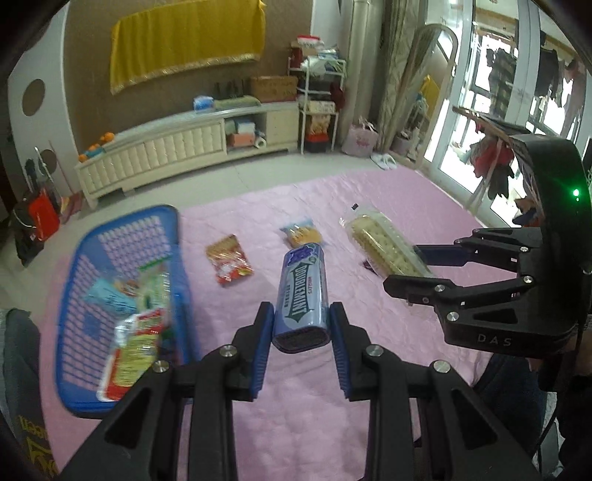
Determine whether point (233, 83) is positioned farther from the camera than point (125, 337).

Yes.

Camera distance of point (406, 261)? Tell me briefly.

16.3cm, roughly.

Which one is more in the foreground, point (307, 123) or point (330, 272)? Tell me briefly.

Looks like point (330, 272).

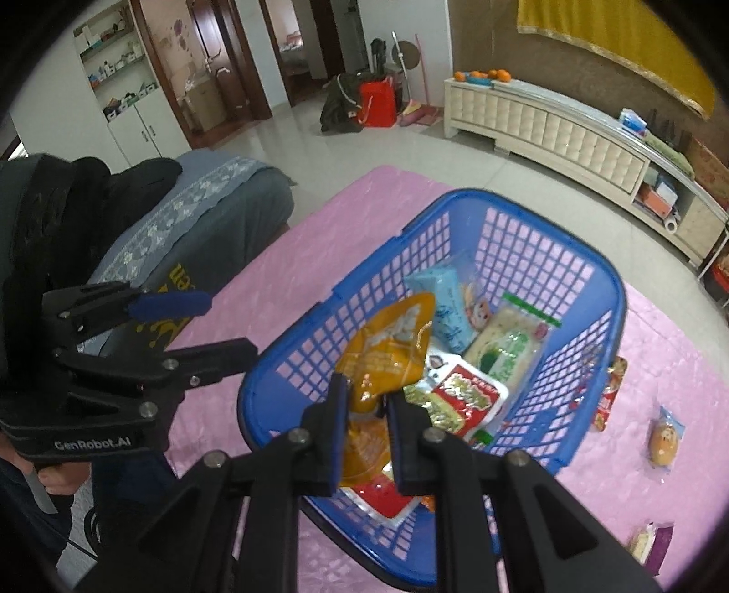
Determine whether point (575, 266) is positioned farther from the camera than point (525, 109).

No.

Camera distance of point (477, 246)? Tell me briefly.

25.0cm, roughly.

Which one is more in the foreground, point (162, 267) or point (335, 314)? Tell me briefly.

Looks like point (335, 314).

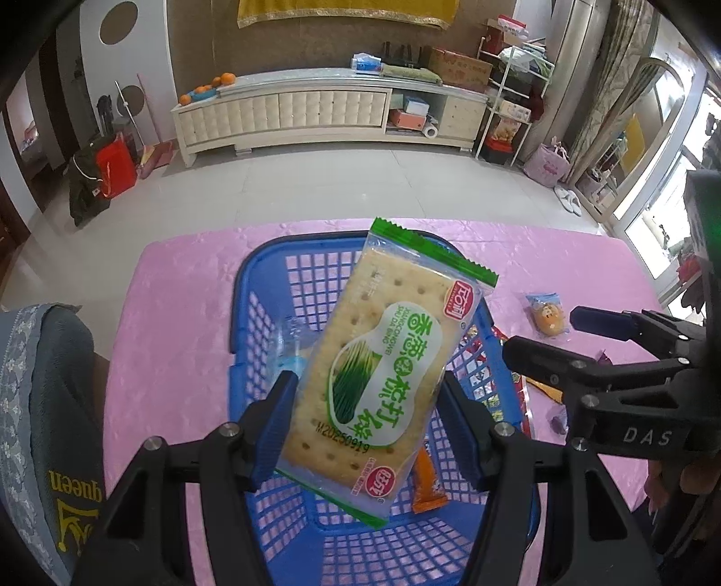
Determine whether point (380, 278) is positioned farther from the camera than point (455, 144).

No.

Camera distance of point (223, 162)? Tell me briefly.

118.0cm, roughly.

